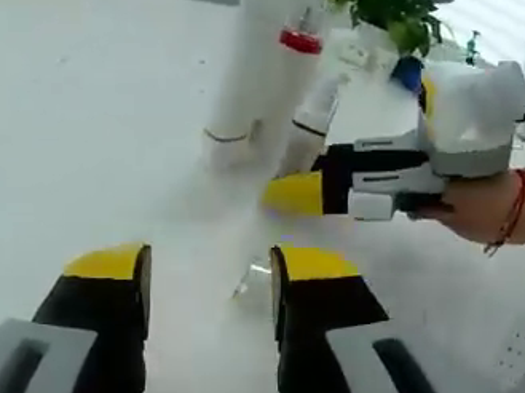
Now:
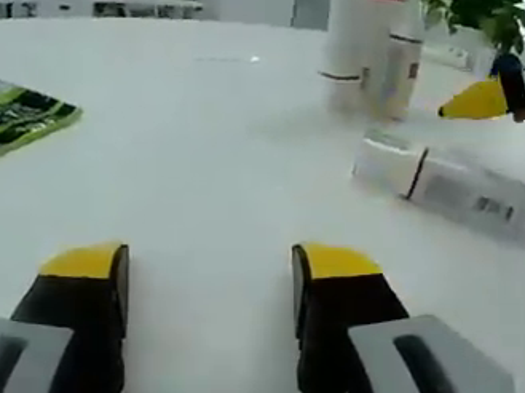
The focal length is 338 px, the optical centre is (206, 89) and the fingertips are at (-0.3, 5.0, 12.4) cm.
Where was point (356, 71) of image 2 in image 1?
[244, 129]
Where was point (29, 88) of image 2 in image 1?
out of view
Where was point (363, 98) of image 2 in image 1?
[251, 151]
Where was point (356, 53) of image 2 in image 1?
[247, 110]
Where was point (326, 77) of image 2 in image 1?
[211, 137]
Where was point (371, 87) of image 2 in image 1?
[261, 138]
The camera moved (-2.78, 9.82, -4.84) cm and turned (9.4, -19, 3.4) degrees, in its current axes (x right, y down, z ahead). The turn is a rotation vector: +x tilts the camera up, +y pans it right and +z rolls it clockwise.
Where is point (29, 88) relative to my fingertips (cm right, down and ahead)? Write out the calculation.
In image 1: out of view, so can't triangulate
Depth by eye ≈ 28.6 cm
Right of the camera ≈ -16.6 cm
Down from the camera ≈ -0.1 cm
Offset = (right, down, depth) − fingertips = (-16.6, -0.1, 28.6) − (-0.3, 5.0, 12.4) = (-16.3, -5.1, 16.2) cm
Between the fingers? no
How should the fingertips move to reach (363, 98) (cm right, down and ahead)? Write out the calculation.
In image 1: (251, 151)
Lens distortion: noticeable, but triangulation still works here
Without the rotation = (251, 151) rotated by (-9.4, 19, -3.4) degrees = (387, 215)
Disparity in y = 215 − 98 = 117 px
Pixels from centre = 215 − 89 = 126 px
Depth = (focal length × move down − pixels from centre × move ahead) ÷ disparity = (338 × 9.82 − 126 × (-4.84)) ÷ 117 = (3319.16 − (-609.84)) ÷ 117 = 3929 ÷ 117 = 33.6 cm
Right of the camera ≈ 16.8 cm
Down from the camera ≈ 1.0 cm
Offset = (right, down, depth) − fingertips = (16.8, 1.0, 33.6) − (-0.3, 5.0, 12.4) = (17.1, -4.0, 21.2) cm
Between the fingers? no
